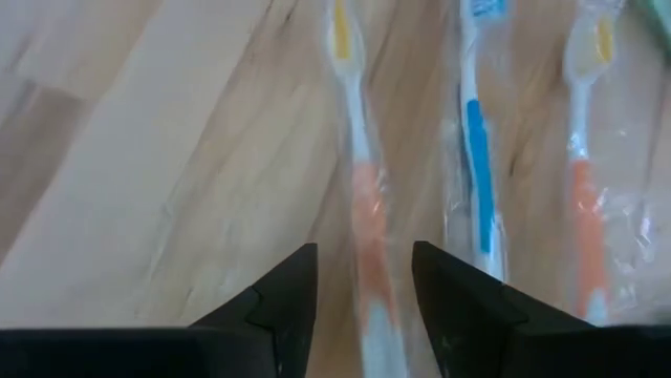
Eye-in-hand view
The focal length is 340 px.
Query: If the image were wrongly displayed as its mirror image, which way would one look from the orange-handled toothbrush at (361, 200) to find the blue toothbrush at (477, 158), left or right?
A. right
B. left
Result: B. left
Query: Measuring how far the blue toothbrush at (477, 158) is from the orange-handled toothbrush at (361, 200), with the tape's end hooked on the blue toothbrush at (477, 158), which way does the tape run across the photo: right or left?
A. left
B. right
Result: A. left
